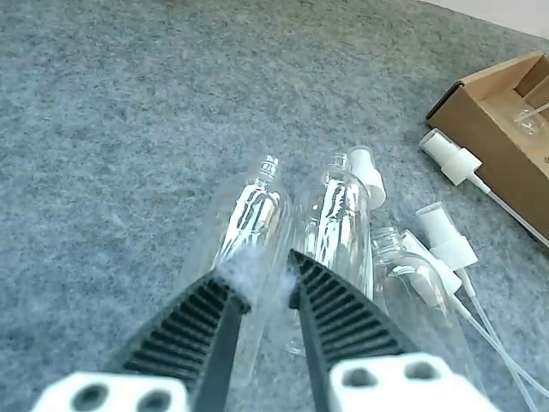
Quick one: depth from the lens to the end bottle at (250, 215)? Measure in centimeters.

About 16.9 centimeters

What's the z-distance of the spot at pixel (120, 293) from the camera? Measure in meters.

About 0.177 meters

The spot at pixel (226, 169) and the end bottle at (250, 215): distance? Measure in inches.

About 2.7 inches

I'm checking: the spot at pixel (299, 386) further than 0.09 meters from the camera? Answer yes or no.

Yes

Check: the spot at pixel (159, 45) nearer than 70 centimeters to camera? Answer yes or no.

Yes

